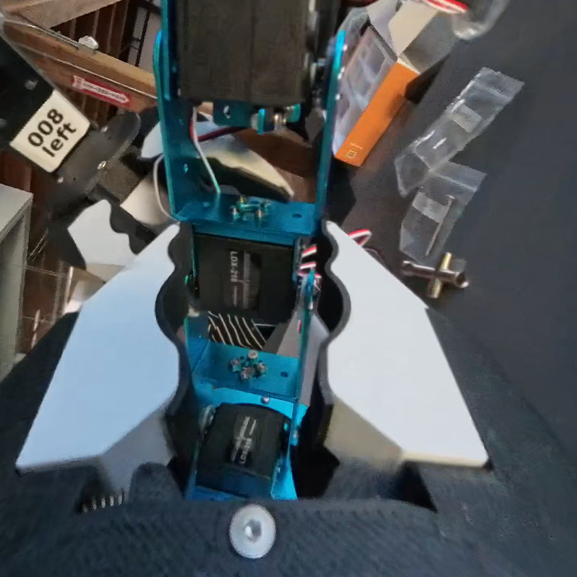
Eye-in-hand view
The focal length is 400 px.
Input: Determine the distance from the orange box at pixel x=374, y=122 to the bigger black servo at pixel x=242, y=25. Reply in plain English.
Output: It comes to 105.9 centimetres.
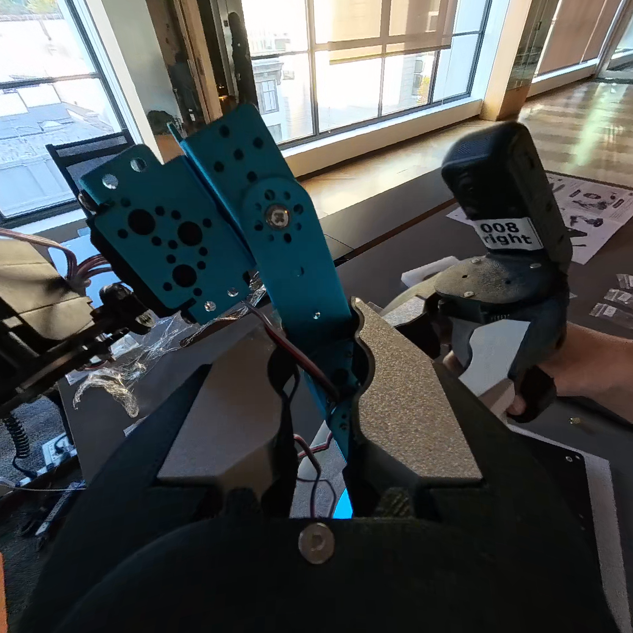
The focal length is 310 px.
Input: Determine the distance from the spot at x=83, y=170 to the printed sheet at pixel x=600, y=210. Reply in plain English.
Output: It comes to 243.2 centimetres.
